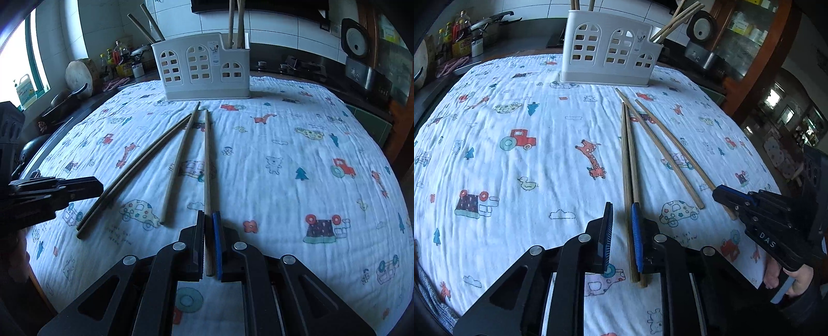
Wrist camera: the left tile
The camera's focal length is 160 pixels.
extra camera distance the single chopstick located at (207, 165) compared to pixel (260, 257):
101 mm.
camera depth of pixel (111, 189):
161 mm.
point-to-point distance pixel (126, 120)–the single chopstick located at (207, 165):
231 mm.
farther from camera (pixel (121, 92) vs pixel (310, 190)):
Pixel (121, 92).
